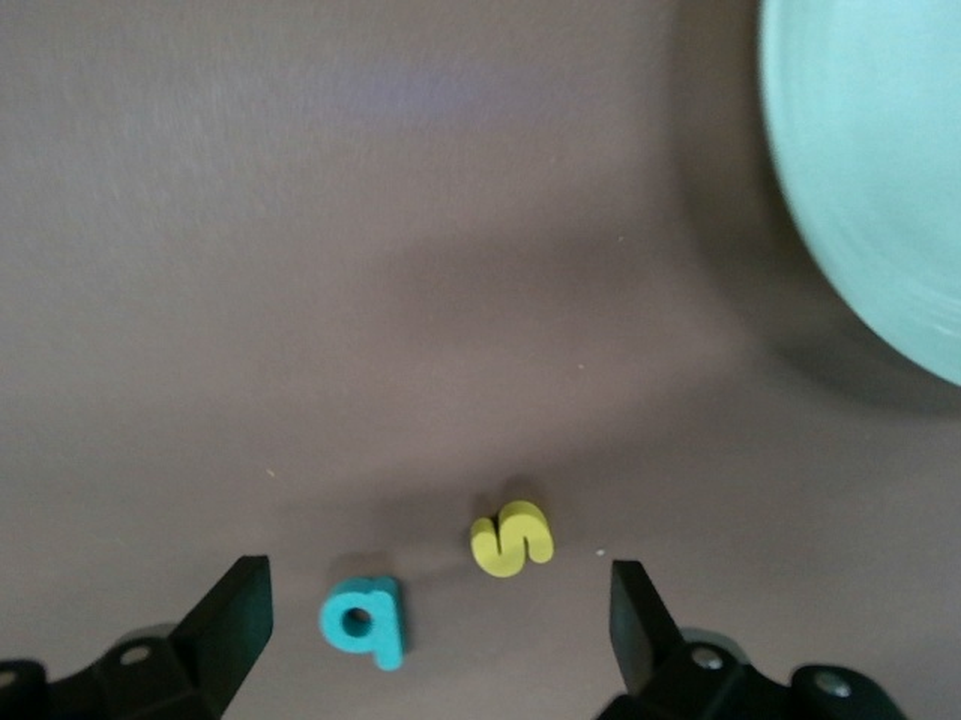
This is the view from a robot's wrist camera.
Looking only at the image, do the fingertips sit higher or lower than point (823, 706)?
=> Higher
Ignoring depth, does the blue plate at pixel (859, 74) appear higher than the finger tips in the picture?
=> Yes
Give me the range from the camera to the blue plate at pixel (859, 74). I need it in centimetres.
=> Approximately 14.5cm
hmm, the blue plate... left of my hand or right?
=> Right
